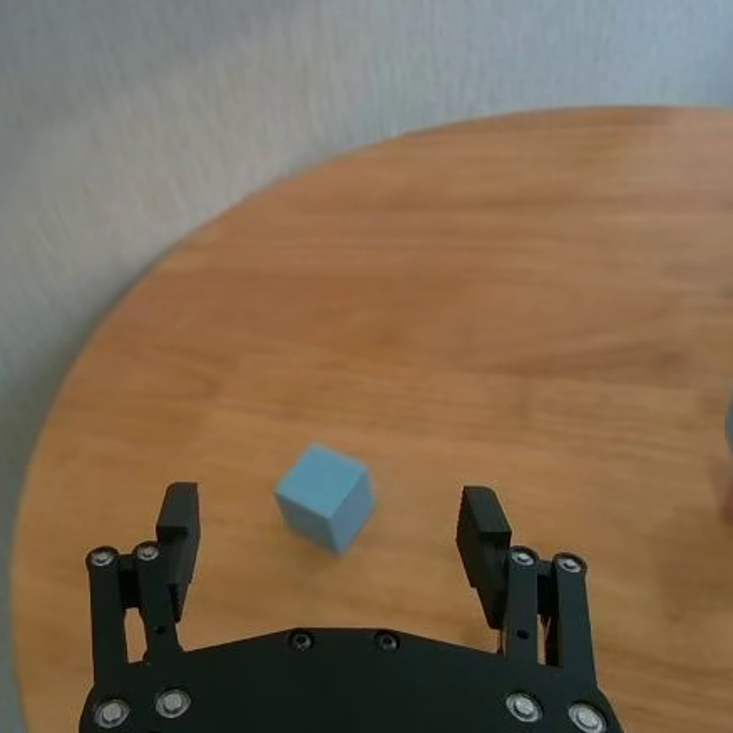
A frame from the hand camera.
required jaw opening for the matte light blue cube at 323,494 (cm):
4.1
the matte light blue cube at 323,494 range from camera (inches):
10.9
